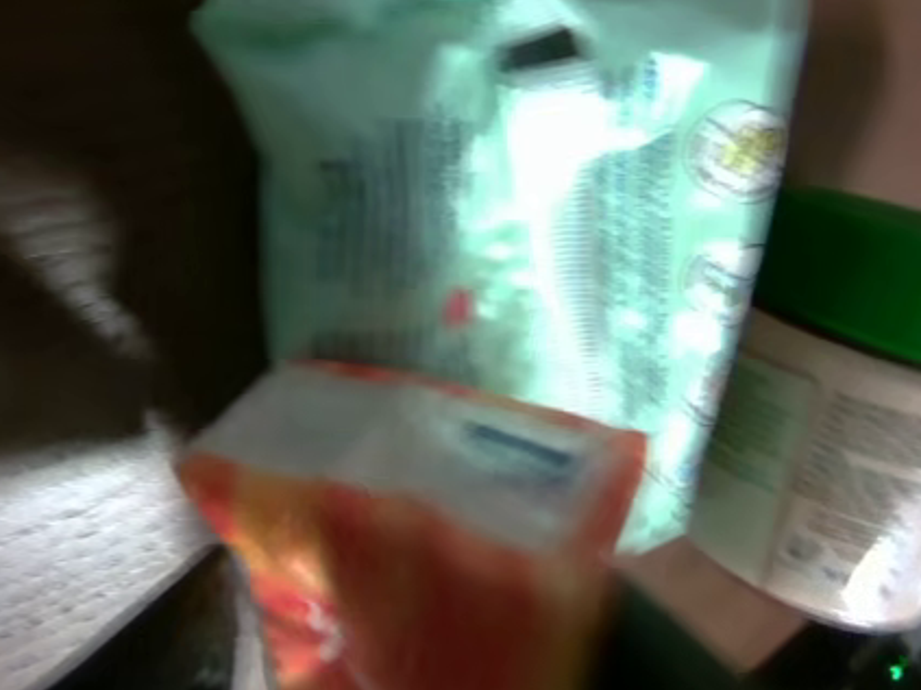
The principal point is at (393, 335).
x, y, z in centimeters of the pale green crinkly plastic pouch relative to the camera (x right, y down, z forward)?
Answer: 1.4, -2.8, 8.4
